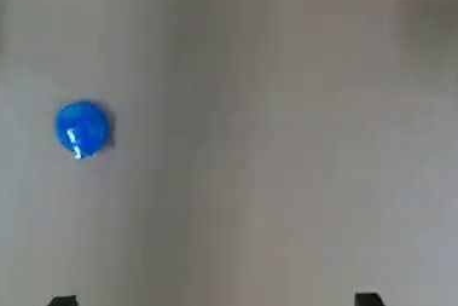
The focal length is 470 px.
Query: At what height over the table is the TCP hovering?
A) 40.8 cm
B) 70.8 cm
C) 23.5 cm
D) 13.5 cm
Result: A
